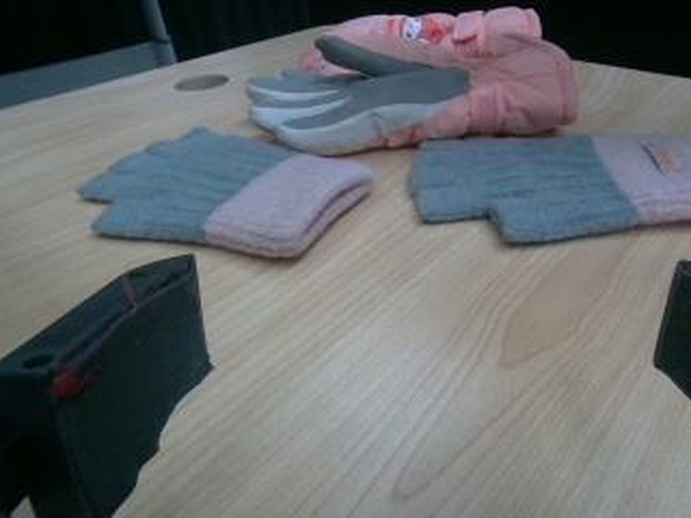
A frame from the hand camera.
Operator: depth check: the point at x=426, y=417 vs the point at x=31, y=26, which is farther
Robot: point at x=31, y=26
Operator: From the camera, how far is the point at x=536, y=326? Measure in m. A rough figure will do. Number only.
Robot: 0.17
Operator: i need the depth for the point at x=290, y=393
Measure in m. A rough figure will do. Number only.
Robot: 0.16
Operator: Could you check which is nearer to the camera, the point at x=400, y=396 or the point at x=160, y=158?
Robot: point at x=400, y=396
